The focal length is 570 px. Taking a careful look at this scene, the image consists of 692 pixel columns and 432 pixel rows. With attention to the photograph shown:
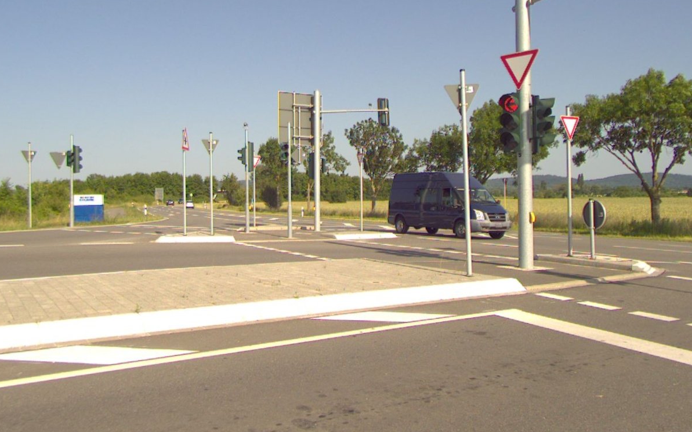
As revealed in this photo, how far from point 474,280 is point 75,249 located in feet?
29.7

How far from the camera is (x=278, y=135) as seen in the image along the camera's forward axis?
81.8 ft

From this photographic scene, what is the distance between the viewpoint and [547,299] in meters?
8.06

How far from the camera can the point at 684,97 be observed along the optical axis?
34.4 m

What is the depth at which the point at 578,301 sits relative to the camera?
798 cm

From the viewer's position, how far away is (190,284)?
7.48m

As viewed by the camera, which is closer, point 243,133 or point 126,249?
point 126,249

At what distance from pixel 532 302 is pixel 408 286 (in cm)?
160

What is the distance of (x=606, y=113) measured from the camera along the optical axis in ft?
131

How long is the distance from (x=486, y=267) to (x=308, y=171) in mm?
15523

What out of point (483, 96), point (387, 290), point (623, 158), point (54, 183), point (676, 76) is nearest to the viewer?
point (387, 290)

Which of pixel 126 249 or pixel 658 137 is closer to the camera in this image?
pixel 126 249

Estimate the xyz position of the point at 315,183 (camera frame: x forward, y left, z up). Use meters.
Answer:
(25.54, 1.40, 1.38)

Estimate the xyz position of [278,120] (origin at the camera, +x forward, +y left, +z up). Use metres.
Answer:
(24.89, 3.01, 4.04)

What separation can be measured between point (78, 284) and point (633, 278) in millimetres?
8935

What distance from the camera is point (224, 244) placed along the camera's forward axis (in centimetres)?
1538

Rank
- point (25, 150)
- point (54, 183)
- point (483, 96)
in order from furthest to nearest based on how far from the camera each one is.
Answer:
point (54, 183), point (483, 96), point (25, 150)

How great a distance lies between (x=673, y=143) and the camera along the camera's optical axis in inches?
1342

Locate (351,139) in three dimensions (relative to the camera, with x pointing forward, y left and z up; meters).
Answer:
(61.28, -0.50, 7.89)

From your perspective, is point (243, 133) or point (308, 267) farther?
point (243, 133)

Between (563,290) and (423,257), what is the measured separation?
4.18 m

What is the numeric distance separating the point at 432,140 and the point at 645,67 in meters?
18.6

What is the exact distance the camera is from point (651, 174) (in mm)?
36131
